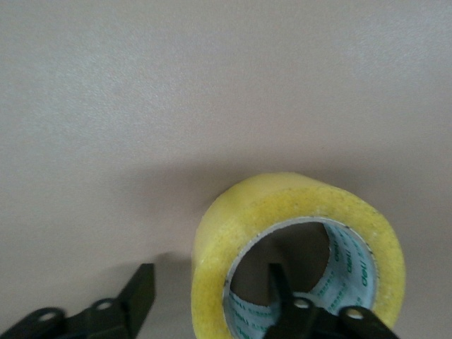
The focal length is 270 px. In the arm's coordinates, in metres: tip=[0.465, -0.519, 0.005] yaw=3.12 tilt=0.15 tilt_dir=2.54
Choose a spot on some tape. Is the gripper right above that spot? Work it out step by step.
Tape: pixel (296, 198)
Spot straight below the gripper: (211, 276)
Error right in the image ≈ 0.039 m
Error up in the image ≈ 0.056 m
Image right, in the arm's axes = (cos(yaw), sin(yaw)) = (cos(3.12), sin(3.12)) = (-1.000, 0.022)
Image up, in the arm's axes = (-sin(yaw), cos(yaw)) = (-0.022, -1.000)
Move = error right × image right + error up × image up = 0.039 × (-1.000, 0.022) + 0.056 × (-0.022, -1.000) = (-0.040, -0.055) m
Target = tip + move = (0.465, -0.519) + (-0.040, -0.055) = (0.425, -0.574) m
Length of the move = √((-0.040)² + (-0.055)²) = 0.068 m
Lined up (within 0.02 m)? 0.068 ≥ 0.02, so no
